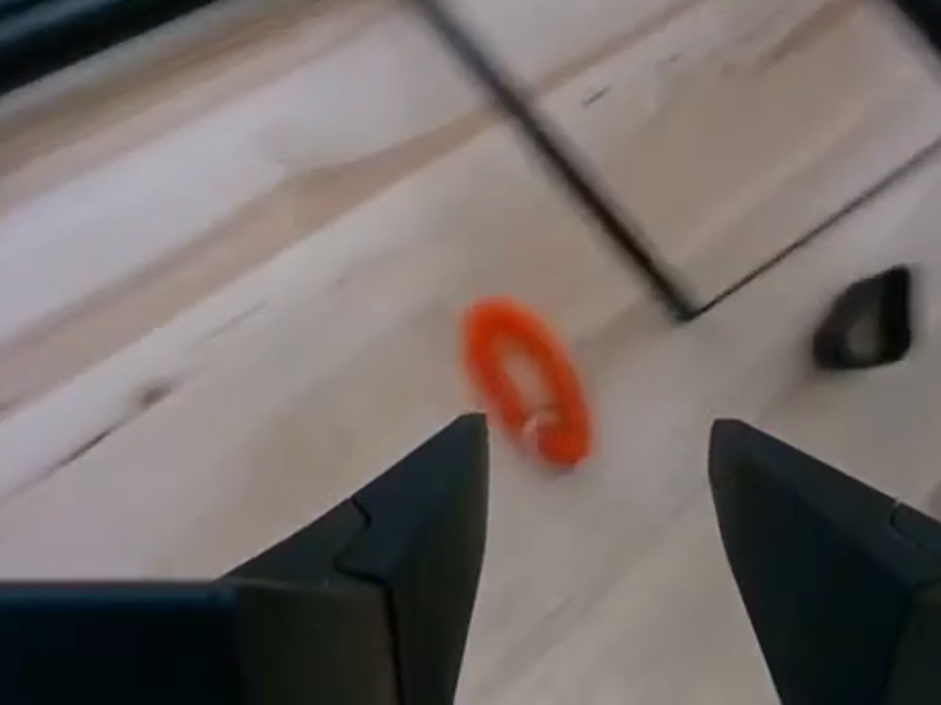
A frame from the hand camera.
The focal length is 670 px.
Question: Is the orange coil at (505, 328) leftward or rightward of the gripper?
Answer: left

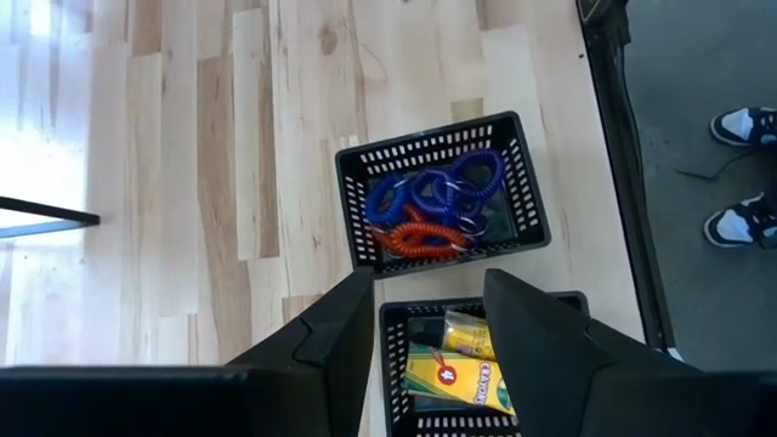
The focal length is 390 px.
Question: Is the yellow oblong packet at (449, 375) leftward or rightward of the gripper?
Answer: right

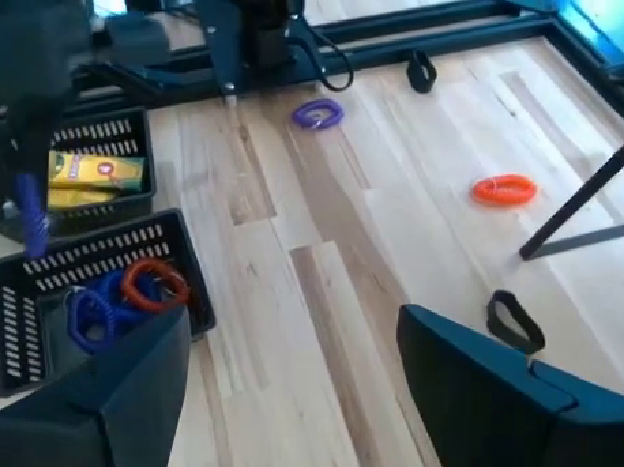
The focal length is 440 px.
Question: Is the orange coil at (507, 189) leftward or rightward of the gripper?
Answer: right

